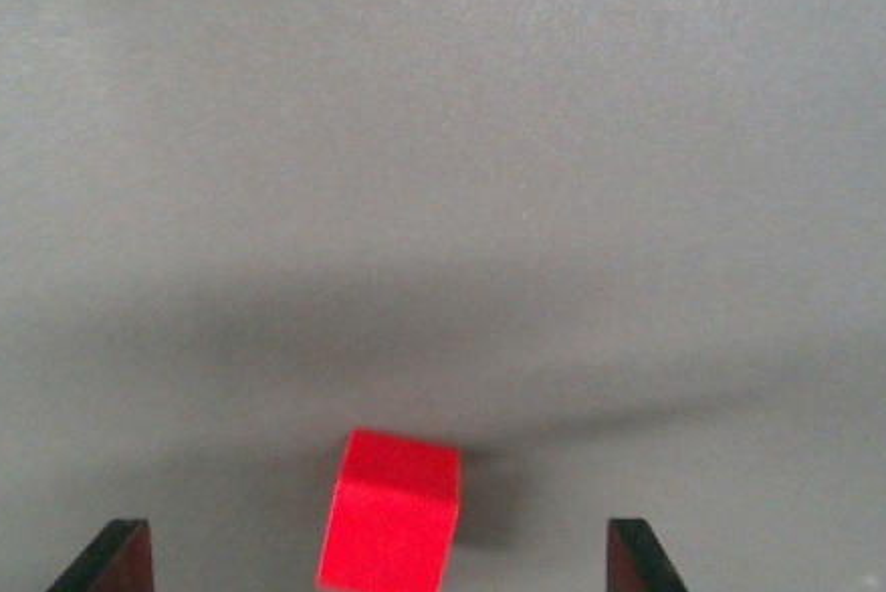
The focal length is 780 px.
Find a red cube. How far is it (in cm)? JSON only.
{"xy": [390, 516], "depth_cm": 21.5}
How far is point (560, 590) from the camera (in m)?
0.26
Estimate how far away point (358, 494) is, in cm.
21.4
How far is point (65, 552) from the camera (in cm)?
26.1
